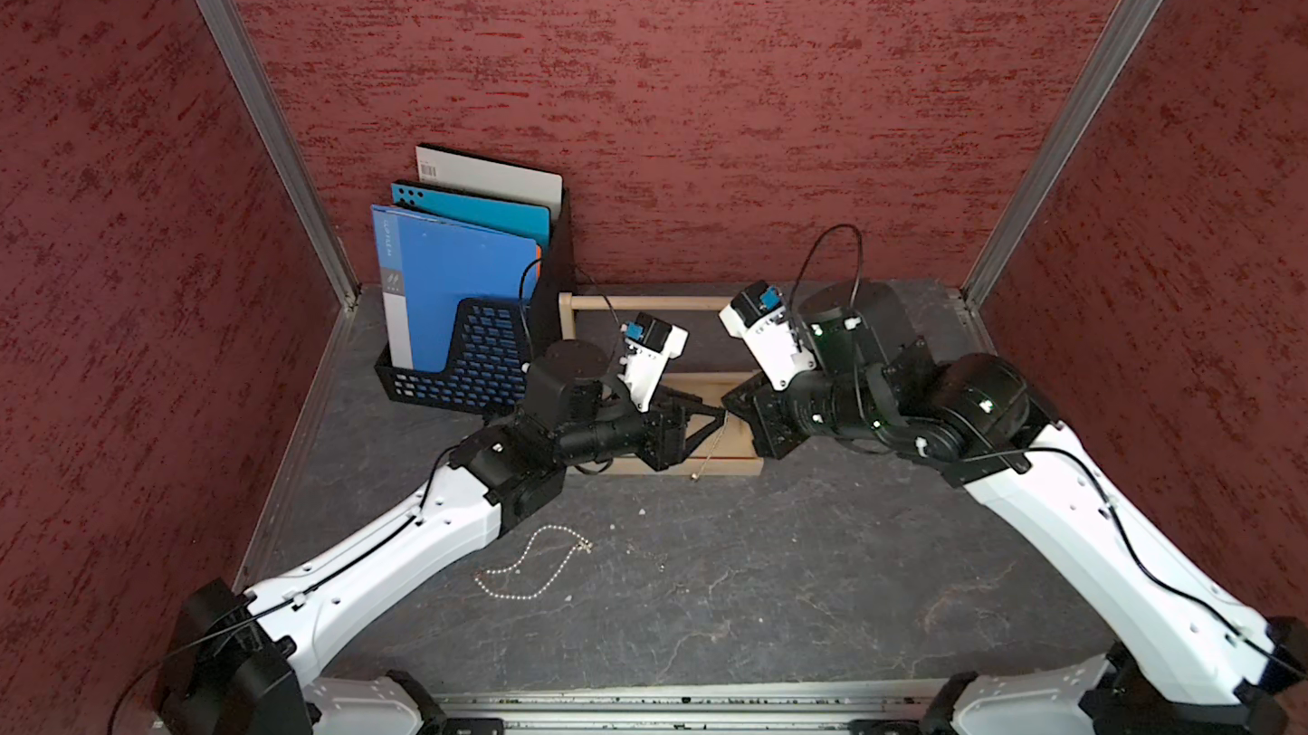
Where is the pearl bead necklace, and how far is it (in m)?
(583, 545), 0.915 m
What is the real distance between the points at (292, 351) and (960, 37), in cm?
111.6
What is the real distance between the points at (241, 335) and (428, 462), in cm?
32.0
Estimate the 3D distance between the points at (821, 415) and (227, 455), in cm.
81.8
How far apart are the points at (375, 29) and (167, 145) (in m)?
0.302
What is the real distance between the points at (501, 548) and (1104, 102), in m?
1.068
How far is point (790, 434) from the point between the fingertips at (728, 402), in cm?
10.3
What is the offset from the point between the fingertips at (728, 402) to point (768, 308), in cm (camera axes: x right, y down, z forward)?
2.0, -8.9, -10.7
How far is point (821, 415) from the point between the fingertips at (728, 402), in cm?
14.7
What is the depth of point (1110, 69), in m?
0.916
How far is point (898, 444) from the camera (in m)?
0.467
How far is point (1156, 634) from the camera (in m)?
0.405
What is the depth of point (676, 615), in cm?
86.1
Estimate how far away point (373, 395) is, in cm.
107.8
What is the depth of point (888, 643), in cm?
83.9
